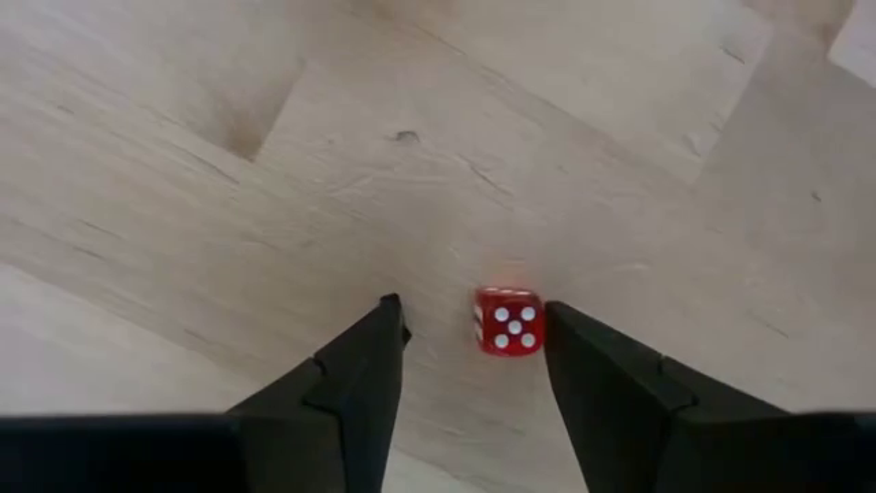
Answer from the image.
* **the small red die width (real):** 16 mm
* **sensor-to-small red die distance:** 102 mm
